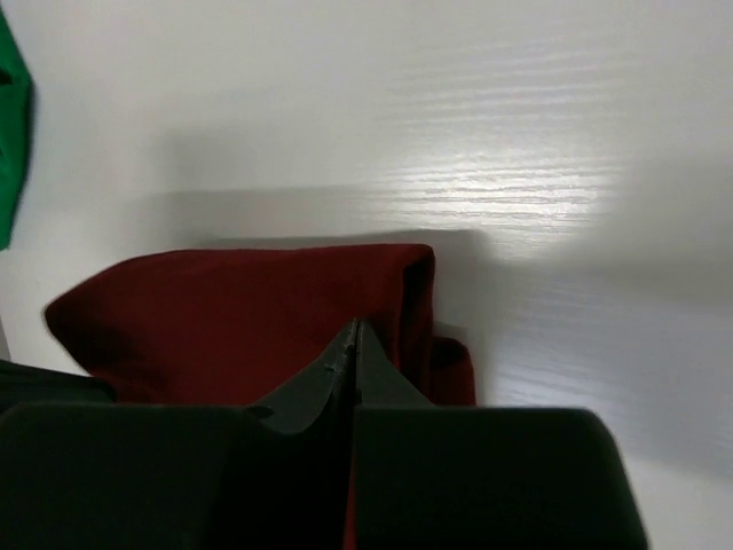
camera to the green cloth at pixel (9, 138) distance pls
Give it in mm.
376
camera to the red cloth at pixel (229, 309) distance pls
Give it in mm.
228
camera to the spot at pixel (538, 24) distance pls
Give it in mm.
144
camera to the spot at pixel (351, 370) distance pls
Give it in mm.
102
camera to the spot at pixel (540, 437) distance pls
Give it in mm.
33
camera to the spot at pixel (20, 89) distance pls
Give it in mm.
356
